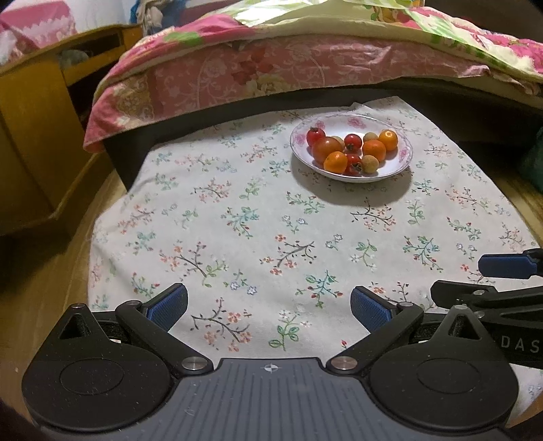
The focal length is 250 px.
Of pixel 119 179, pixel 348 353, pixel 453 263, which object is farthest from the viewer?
pixel 119 179

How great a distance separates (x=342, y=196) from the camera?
0.315 metres

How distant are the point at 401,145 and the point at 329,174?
0.482 feet

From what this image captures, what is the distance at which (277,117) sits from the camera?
1.507 ft

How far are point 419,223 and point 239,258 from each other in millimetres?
217

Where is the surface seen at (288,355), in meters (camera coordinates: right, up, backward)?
(0.015, -0.104, -0.191)

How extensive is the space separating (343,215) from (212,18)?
44.8 centimetres

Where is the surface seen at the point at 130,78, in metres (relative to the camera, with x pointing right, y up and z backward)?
(-0.276, 0.300, -0.377)

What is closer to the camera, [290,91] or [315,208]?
[315,208]

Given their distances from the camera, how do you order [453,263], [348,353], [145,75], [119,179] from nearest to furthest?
[348,353]
[453,263]
[145,75]
[119,179]

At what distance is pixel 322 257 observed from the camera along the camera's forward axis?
0.260 metres

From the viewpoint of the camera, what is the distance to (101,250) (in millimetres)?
293

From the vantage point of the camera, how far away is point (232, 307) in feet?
0.729

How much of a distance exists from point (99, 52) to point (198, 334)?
1.435m

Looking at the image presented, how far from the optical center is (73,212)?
694 millimetres

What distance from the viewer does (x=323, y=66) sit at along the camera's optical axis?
0.412 meters

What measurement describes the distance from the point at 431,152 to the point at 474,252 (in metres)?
0.207

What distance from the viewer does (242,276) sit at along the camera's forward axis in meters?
0.253

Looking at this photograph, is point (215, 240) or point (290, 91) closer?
point (215, 240)

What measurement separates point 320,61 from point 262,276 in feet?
1.385

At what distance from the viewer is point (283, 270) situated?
9.99 inches

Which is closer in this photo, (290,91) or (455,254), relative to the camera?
(455,254)

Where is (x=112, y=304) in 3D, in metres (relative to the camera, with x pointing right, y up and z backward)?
(-0.178, -0.084, -0.236)
